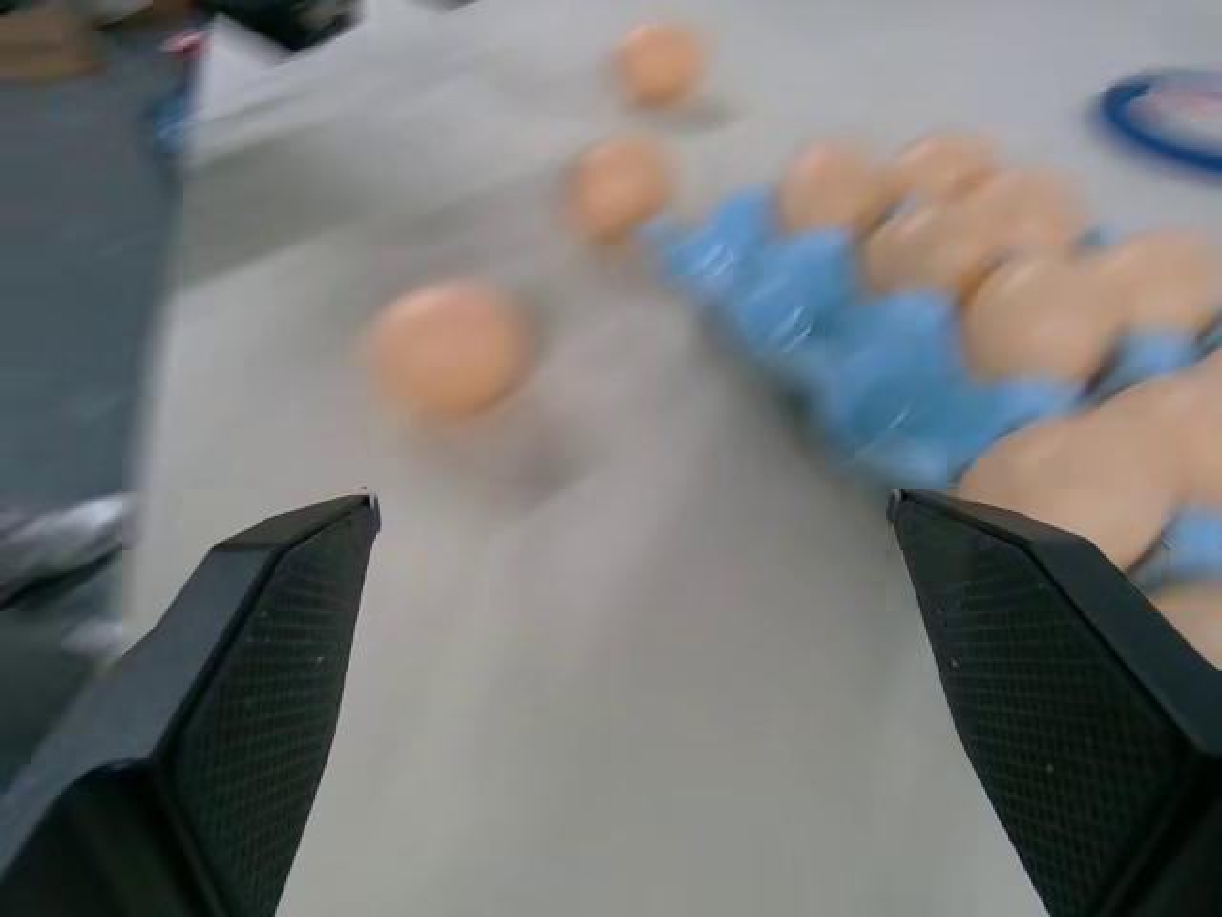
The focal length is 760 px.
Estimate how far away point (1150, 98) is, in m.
0.435
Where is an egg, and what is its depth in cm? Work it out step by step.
Position in the image: (447, 348)
Endpoints: (429, 285), (467, 417)
Apparent size = √((467 − 429)² + (417 − 285)²) = 137 px
Real size ≈ 4.3 cm
Distance from the camera = focal length × real size ÷ apparent size = 760 × 4.3 ÷ 137 = 23.9 cm
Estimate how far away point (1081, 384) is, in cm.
20.6
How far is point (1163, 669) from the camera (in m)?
0.060
